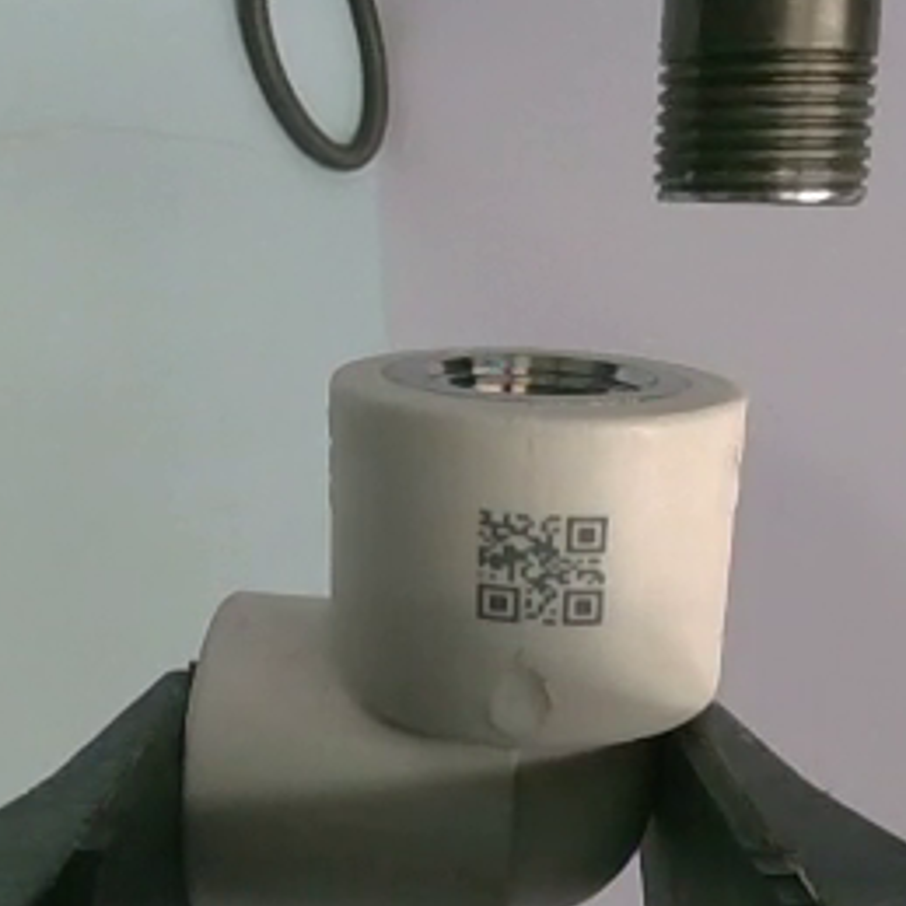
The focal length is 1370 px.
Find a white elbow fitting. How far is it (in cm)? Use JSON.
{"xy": [425, 743], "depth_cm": 11.9}
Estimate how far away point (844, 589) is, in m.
0.70
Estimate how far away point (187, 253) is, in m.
0.61
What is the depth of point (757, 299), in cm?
70.6
